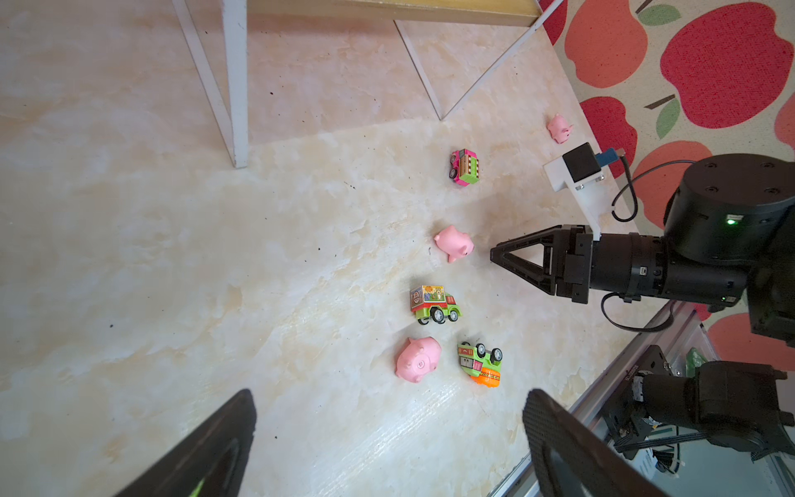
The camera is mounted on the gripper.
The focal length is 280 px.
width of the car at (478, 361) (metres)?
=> The breadth of the car at (478, 361) is about 0.046 metres.
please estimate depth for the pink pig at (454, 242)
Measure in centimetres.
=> The pink pig at (454, 242) appears at a camera distance of 33.5 centimetres.
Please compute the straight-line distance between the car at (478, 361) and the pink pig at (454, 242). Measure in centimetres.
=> The car at (478, 361) and the pink pig at (454, 242) sit about 12.7 centimetres from each other.
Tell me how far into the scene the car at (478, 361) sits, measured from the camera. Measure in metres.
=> The camera is separated from the car at (478, 361) by 0.303 metres.
